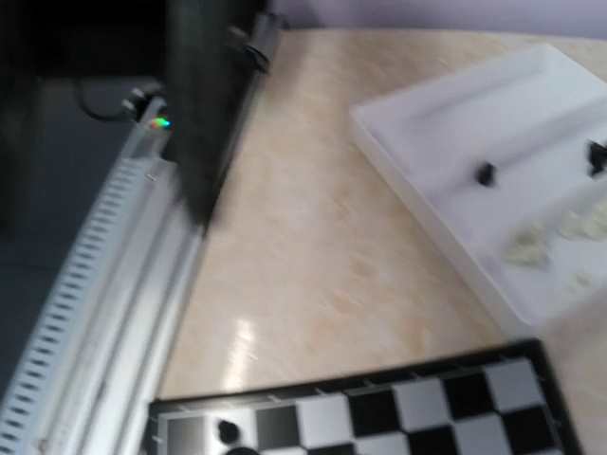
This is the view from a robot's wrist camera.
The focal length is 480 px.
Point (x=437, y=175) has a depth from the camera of 43.5 centimetres.
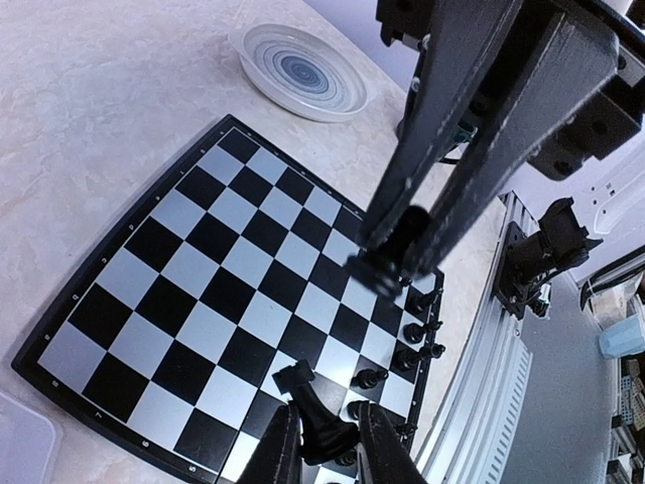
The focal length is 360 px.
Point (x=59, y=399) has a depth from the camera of 15.0 centimetres.
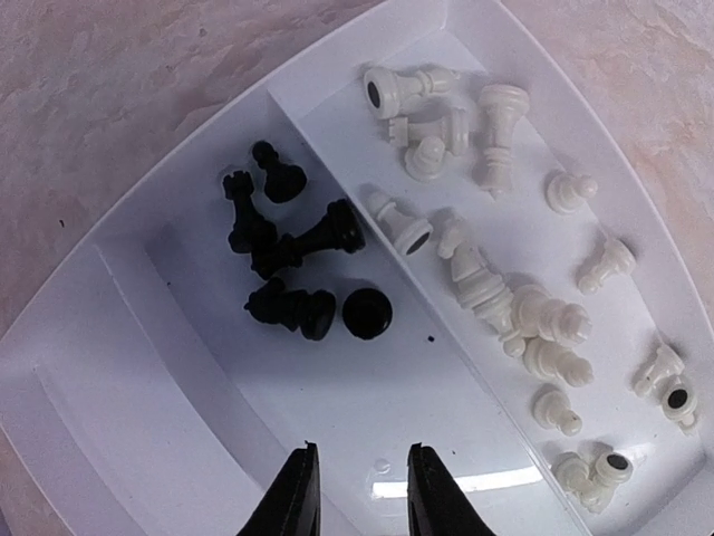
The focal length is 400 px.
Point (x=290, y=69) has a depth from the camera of 11.3 centimetres.
